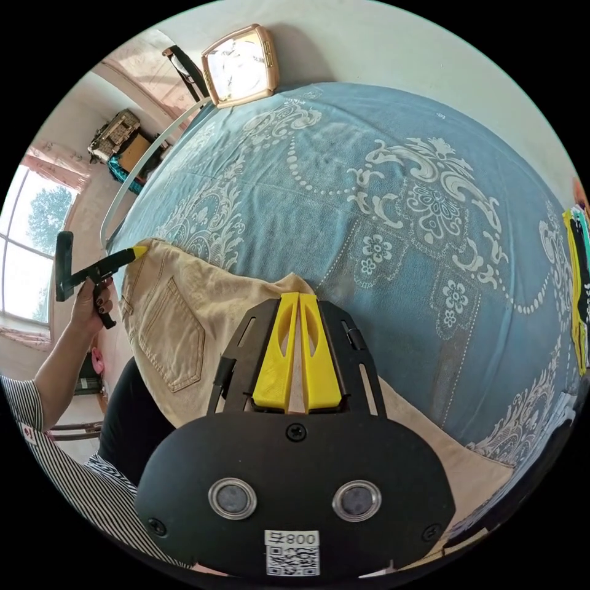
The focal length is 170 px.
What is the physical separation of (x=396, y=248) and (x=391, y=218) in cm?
4.0

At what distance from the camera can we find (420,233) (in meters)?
0.159

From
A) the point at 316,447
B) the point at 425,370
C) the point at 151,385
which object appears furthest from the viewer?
the point at 151,385

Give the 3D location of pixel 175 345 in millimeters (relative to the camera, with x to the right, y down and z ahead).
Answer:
(-183, 69, 219)

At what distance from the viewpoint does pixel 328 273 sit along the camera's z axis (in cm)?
18.6

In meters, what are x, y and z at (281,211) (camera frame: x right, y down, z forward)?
(-0.020, -0.121, 0.219)

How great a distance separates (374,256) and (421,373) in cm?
13.4

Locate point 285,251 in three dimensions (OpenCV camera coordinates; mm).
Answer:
(-13, -59, 207)

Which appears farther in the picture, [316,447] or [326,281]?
[326,281]

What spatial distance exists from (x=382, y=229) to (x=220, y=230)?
0.236 m

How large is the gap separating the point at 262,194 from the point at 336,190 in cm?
11.3

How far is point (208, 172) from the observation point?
11.83 inches

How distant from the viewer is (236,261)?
0.228 m

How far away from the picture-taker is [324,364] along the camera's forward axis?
0.072 meters

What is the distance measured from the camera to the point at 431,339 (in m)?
0.141

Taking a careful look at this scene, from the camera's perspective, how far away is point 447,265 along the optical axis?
0.145 metres

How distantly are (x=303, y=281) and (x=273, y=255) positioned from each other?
0.192 feet

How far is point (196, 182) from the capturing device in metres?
0.306

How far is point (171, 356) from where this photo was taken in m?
0.218

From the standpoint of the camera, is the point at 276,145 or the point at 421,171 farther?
the point at 276,145

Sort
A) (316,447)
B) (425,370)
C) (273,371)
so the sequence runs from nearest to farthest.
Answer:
(316,447)
(273,371)
(425,370)

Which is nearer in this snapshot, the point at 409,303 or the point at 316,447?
the point at 316,447

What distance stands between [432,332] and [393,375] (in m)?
0.060
